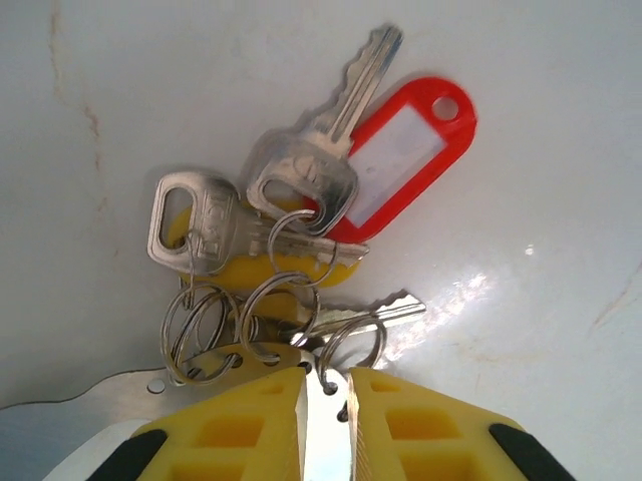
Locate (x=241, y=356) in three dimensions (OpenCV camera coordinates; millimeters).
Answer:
(-21, 30, 101)

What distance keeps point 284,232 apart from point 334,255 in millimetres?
15

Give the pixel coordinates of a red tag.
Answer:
(401, 161)

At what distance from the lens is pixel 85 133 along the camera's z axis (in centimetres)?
8.9

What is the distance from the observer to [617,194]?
111mm

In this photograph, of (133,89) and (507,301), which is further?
(507,301)

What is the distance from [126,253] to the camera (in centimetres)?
9.6

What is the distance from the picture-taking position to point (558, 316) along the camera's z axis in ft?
0.385

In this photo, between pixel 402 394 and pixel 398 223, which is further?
pixel 398 223

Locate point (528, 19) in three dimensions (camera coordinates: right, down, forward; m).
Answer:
(0.051, -0.055, 0.097)

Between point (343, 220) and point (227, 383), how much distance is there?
0.170 feet

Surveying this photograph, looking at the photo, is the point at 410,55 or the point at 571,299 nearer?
the point at 410,55

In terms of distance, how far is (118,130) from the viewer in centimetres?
9.0

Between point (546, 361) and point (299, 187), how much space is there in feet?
0.306

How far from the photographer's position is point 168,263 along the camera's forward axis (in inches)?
3.86

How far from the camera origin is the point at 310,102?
9.4 centimetres

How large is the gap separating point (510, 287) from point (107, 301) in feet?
0.357

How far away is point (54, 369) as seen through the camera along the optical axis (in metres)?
0.101

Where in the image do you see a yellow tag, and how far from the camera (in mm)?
[270,269], 99 mm
